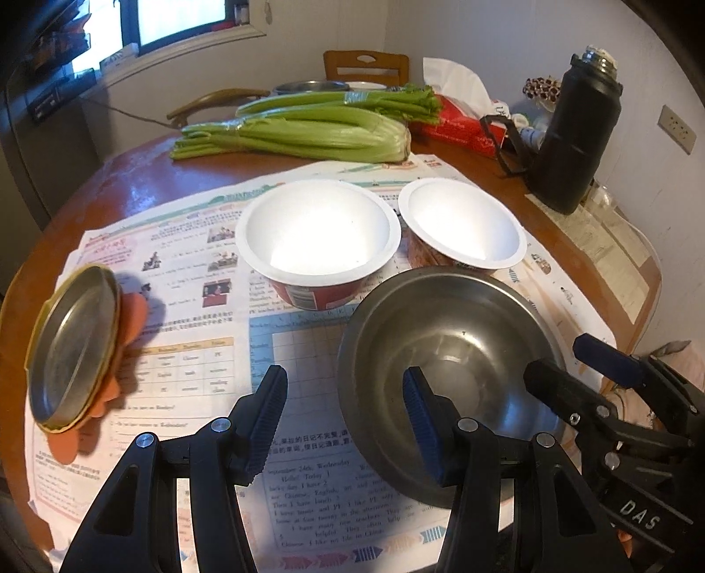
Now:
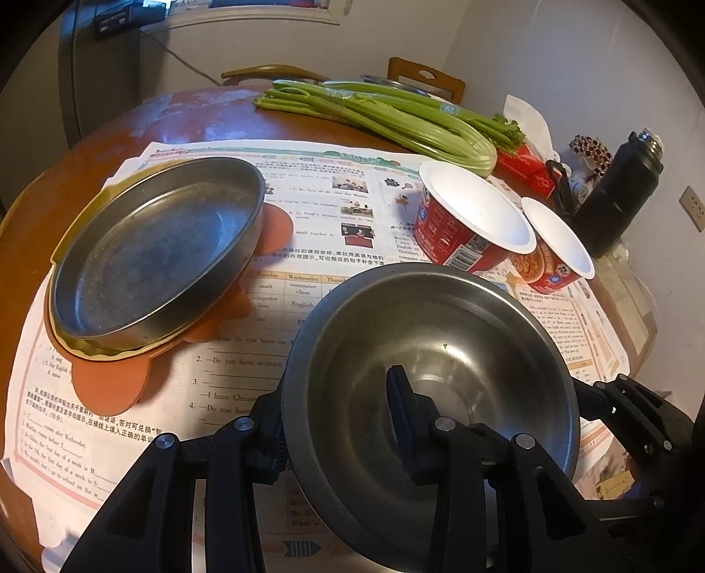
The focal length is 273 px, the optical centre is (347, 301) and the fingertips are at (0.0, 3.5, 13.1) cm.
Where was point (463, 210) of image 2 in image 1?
[326, 226]
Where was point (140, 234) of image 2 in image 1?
[69, 337]
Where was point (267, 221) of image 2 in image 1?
[127, 311]
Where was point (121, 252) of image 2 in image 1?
[62, 353]
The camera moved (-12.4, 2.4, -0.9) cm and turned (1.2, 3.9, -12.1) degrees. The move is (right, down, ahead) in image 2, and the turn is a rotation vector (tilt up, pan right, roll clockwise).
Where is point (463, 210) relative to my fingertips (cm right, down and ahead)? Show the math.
Match in image 1: (326, 226)
Lens distortion: too large to triangulate
Depth ~ 22.1 cm
Right of the camera ~ 10.5 cm
Down from the camera ~ -8.3 cm
Offset = (right, down, depth) - fingertips = (10.5, -8.3, 22.1) - (0.0, 3.5, 13.1) = (10.5, -11.8, 9.0) cm
Is that point where the fingertips would close? no
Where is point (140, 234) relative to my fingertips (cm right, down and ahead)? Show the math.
Match in image 1: (69, 337)
Lens distortion: too large to triangulate
Depth ~ 13.3 cm
Right of the camera ~ -13.3 cm
Down from the camera ~ -4.3 cm
Offset = (right, down, depth) - fingertips = (-13.3, -4.3, 13.3) - (0.0, 3.5, 13.1) = (-13.3, -7.8, 0.2) cm
Is that point where the fingertips would close? no
